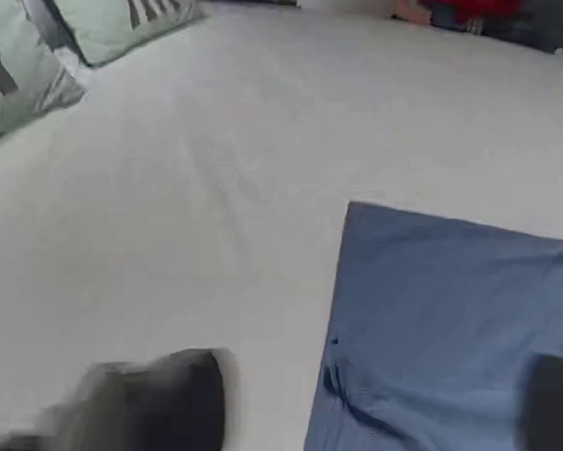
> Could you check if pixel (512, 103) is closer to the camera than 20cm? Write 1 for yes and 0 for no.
0
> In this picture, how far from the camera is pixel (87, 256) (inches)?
13.2in.
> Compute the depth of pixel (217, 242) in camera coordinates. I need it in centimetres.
34.9cm.
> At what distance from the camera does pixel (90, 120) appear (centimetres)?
52.4cm.
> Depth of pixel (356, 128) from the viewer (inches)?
20.1in.
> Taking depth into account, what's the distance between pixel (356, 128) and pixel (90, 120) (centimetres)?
36.8cm.
